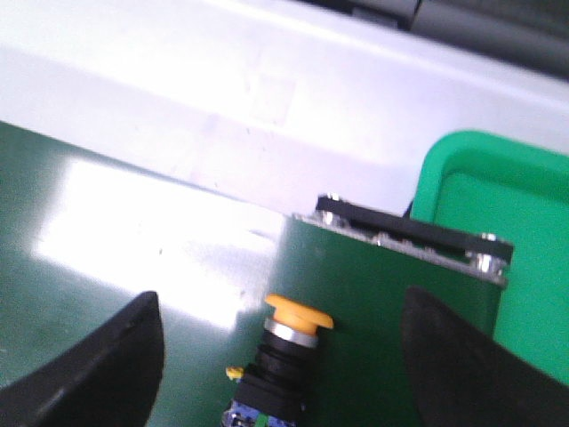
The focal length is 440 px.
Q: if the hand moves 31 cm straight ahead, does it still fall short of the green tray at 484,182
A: No.
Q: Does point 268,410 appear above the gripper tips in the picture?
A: No.
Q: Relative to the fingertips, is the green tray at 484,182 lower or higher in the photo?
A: Higher.
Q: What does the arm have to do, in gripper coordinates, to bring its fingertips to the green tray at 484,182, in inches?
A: Right by 5.9 in, down by 1.3 in, forward by 8.9 in.
